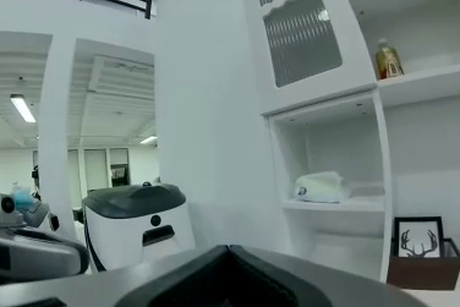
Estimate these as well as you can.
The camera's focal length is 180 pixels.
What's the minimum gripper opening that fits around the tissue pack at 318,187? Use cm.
7.7

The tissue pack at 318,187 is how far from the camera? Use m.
0.435

